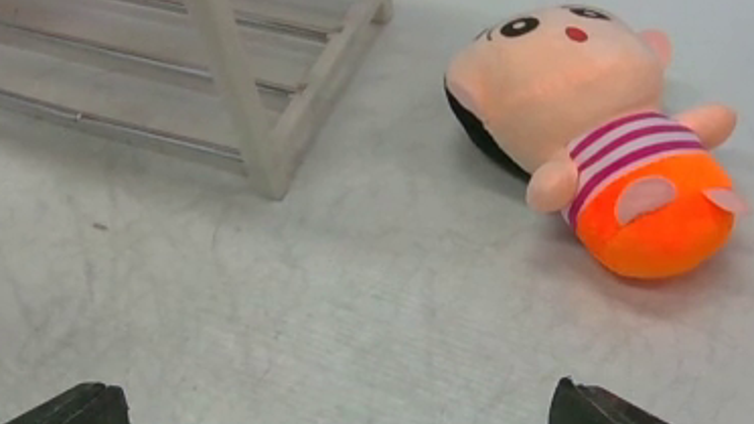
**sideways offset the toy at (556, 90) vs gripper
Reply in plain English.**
Centering the tool tip on the toy at (556, 90) calls for a sideways translation of 115 millimeters to the right.

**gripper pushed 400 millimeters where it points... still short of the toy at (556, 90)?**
no

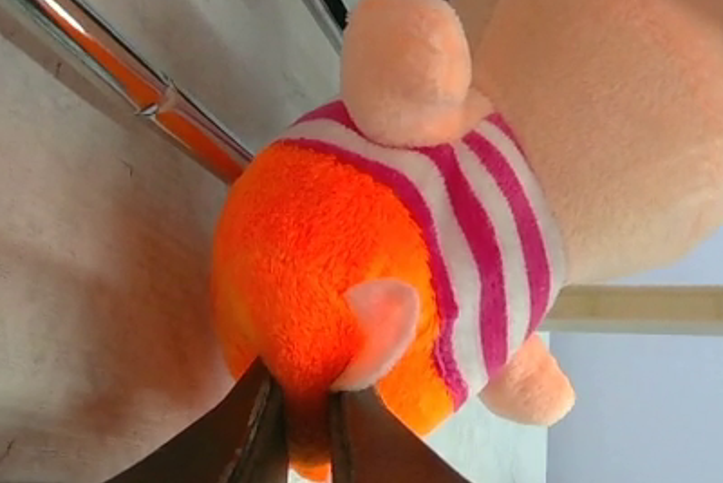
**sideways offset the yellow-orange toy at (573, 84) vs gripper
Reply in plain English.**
Centering the tool tip on the yellow-orange toy calls for a sideways translation of 51 millimeters to the right.

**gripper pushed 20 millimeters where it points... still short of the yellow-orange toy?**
yes

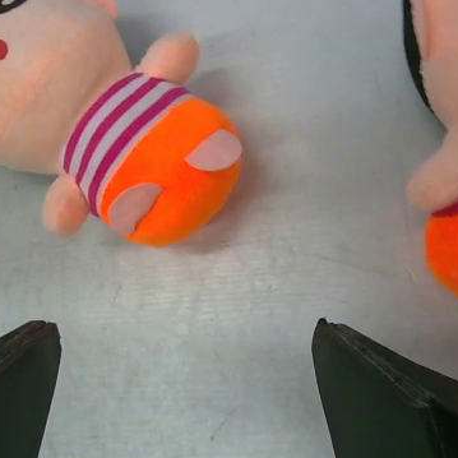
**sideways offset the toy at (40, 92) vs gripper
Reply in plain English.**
Centering the tool tip on the toy at (40, 92) calls for a sideways translation of 66 millimeters to the left.

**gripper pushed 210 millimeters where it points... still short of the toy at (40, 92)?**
no

